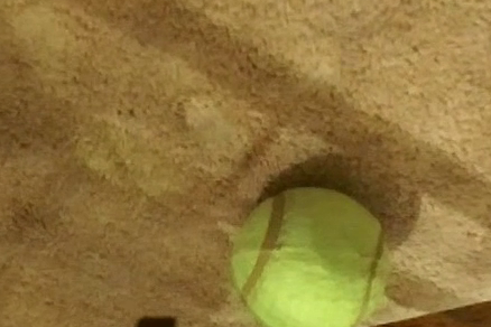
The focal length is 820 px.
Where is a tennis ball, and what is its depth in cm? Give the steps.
Location: (309, 269)
Endpoints: (231, 265), (385, 265)
Span in the image = 385 - 231 = 154 px
Actual span ≈ 6.0 cm
Depth = focal length * actual span / span in the image = 820 * 6.0 / 154 = 31.9 cm
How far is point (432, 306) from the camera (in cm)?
39.1
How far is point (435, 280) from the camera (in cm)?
37.7
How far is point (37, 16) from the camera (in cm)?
29.8
